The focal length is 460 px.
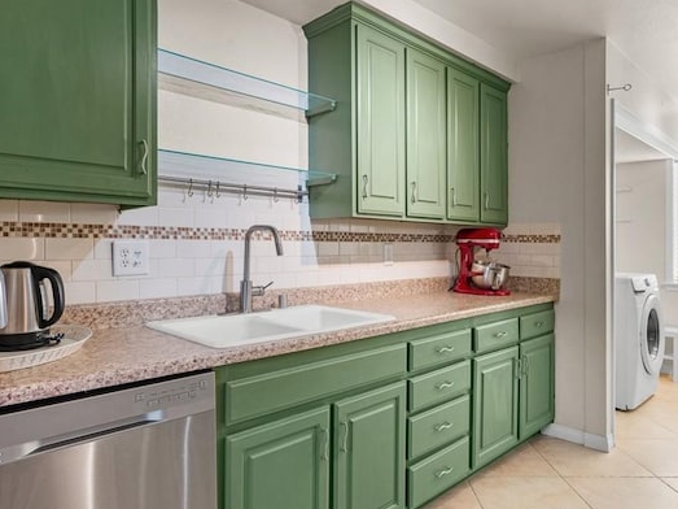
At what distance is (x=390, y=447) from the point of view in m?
1.83

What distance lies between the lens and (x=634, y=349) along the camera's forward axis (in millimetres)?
3374

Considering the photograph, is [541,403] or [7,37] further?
[541,403]

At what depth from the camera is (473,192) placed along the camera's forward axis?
285cm

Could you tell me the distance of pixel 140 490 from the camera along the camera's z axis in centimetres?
117

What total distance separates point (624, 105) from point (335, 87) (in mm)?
2026

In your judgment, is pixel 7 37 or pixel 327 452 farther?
pixel 327 452

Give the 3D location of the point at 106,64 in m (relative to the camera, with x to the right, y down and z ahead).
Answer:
(-0.69, -0.56, 1.37)

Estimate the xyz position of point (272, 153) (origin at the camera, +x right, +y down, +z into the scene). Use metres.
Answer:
(-0.31, -0.47, 2.18)

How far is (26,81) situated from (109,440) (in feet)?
3.14

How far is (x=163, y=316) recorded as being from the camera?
1781 millimetres

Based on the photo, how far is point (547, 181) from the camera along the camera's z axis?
2.94m

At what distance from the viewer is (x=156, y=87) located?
4.86ft

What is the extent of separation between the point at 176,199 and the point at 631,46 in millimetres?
2842

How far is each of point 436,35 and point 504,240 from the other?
143cm

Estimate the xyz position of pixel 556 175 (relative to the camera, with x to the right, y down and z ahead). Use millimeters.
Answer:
(1366, -492, 2897)

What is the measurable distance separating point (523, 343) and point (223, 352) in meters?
1.91

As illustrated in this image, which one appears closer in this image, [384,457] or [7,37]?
[7,37]

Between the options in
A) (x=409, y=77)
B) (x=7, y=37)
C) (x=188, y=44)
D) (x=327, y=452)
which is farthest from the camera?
(x=409, y=77)

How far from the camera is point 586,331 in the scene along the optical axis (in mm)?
2796

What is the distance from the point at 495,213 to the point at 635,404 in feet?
5.91

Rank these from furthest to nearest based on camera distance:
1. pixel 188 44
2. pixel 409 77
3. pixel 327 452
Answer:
pixel 409 77 > pixel 188 44 > pixel 327 452

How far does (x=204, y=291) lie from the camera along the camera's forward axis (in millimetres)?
1925
